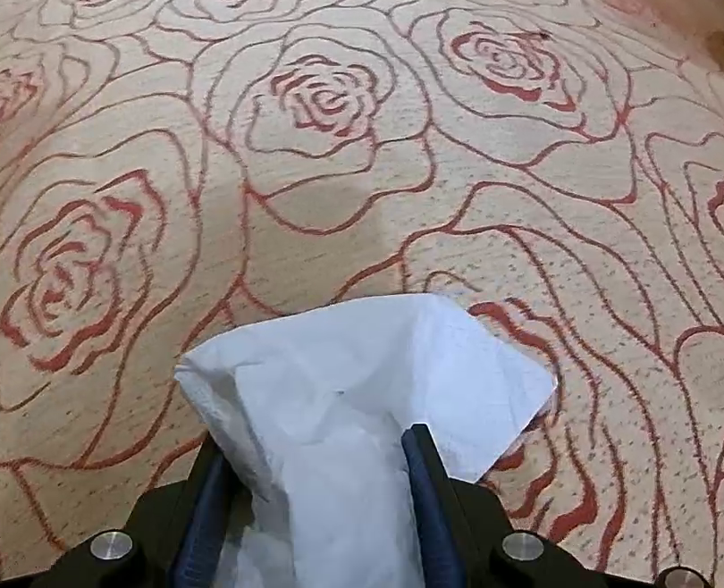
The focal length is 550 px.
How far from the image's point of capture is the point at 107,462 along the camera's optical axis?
0.407 feet

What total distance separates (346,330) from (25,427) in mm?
92

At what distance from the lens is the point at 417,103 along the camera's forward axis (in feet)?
0.71

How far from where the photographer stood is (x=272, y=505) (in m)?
0.09

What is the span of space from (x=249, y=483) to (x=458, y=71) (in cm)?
20.3

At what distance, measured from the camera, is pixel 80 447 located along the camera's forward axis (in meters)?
0.13

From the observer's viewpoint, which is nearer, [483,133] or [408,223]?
[408,223]

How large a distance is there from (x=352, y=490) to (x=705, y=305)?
140mm

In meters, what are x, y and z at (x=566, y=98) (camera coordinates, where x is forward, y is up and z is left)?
(0.226, 0.088, -0.093)

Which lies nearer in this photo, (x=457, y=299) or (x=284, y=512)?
(x=284, y=512)

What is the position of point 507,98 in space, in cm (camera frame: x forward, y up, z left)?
(22.2, 8.4, -6.3)

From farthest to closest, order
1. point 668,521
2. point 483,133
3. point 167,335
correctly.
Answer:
point 483,133, point 167,335, point 668,521

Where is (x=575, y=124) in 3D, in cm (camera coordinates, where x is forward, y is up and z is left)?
(21.5, 7.2, -9.1)

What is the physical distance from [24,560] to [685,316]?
20.4 centimetres

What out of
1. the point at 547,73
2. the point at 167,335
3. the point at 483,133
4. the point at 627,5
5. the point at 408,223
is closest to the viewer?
the point at 167,335

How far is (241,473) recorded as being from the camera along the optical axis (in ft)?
0.32

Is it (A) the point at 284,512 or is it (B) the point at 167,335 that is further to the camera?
(B) the point at 167,335

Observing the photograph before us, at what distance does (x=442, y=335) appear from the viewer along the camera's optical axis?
13.6 centimetres

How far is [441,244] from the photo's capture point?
171mm

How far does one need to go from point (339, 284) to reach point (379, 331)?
35 mm

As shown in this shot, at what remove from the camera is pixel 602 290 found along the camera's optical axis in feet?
0.53

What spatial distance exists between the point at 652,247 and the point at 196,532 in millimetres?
168

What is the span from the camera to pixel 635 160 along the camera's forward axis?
0.20 meters
